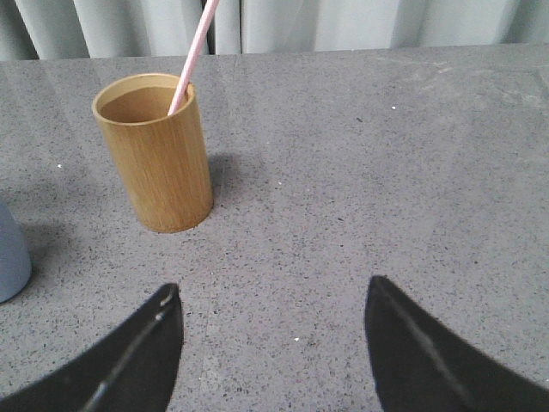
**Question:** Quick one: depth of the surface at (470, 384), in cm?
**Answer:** Relative to the camera, the surface at (470, 384) sits at a depth of 6.7 cm.

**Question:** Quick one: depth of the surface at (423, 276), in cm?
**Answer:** Relative to the camera, the surface at (423, 276) sits at a depth of 37.3 cm.

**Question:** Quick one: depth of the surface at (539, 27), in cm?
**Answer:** Relative to the camera, the surface at (539, 27) sits at a depth of 67.8 cm.

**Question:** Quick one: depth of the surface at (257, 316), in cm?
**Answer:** Relative to the camera, the surface at (257, 316) sits at a depth of 34.9 cm.

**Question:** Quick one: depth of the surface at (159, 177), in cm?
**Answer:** Relative to the camera, the surface at (159, 177) sits at a depth of 35.6 cm.

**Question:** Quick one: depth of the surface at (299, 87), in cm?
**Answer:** Relative to the camera, the surface at (299, 87) sits at a depth of 59.8 cm.

